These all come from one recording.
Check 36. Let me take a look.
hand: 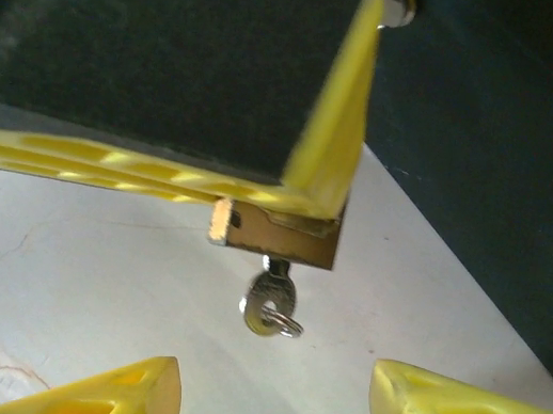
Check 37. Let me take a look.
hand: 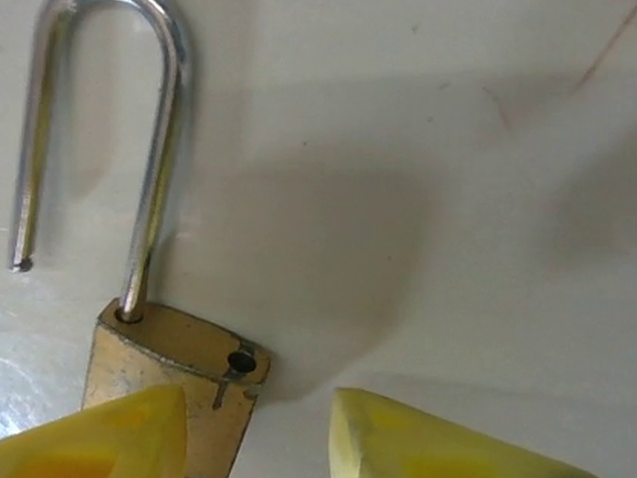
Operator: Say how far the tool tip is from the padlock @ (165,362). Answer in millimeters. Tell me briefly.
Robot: My estimate: 17 mm.
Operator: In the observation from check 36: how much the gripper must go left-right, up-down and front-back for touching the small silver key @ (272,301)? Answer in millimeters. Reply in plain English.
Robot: 1 mm to the left, 18 mm up and 5 mm forward, gripper frame.
